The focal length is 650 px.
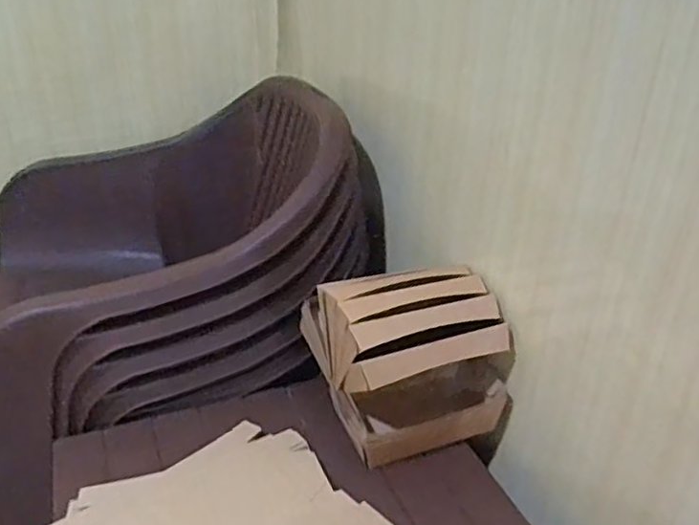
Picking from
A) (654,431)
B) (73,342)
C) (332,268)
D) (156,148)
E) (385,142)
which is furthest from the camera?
(156,148)

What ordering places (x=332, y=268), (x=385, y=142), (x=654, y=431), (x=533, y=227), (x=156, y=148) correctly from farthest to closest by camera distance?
1. (x=156, y=148)
2. (x=385, y=142)
3. (x=332, y=268)
4. (x=533, y=227)
5. (x=654, y=431)

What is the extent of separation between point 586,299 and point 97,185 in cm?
90.4

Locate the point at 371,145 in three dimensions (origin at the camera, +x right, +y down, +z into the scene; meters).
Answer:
(0.035, -0.182, 1.031)

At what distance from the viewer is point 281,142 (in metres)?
1.152

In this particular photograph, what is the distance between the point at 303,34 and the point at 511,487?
34.12 inches

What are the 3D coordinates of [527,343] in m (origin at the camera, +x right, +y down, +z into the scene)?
(0.197, 0.090, 0.715)

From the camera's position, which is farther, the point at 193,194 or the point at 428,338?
the point at 193,194

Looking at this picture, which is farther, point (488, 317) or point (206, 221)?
point (206, 221)

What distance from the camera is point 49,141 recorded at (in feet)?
4.173

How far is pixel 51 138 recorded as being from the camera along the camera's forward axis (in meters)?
1.271

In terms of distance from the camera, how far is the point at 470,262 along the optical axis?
2.620 feet

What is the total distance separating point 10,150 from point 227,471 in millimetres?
871

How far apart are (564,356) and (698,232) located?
0.683 feet

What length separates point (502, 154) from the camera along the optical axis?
0.722 metres

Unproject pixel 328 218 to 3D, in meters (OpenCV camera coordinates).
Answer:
(-0.027, -0.058, 0.872)

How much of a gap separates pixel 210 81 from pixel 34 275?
50.7 cm

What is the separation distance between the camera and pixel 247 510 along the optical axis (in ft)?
2.134

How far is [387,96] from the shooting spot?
963 mm

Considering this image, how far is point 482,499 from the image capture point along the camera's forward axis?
0.675m

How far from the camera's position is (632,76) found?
1.773 ft

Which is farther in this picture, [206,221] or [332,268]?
[206,221]

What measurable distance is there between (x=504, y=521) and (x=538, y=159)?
37.4 cm
